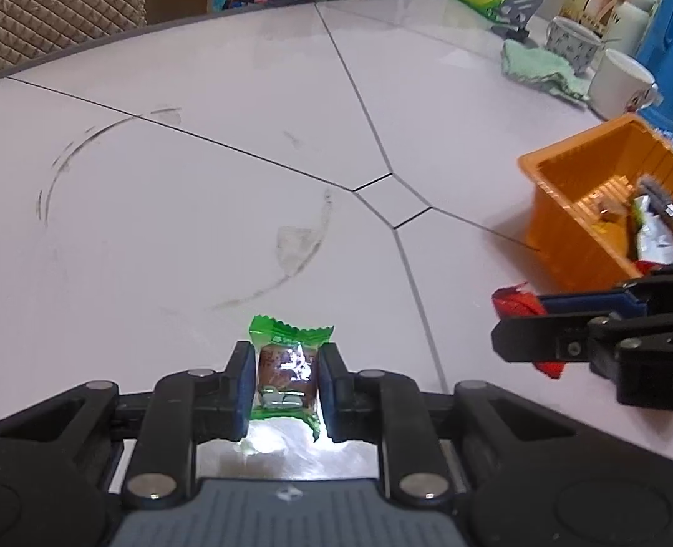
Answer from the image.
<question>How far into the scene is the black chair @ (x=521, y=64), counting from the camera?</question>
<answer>Black chair not visible.</answer>
<question>Estimate the distance between the camera and pixel (x=566, y=358).</question>
<answer>Around 15.4 centimeters.</answer>
<question>Give me the depth of the table @ (x=176, y=194).</question>
<answer>Around 31.6 centimeters.</answer>
<question>Find the real distance, not the image one, between pixel (x=209, y=345) and pixel (x=284, y=434).</question>
<answer>Around 6.6 centimeters.</answer>
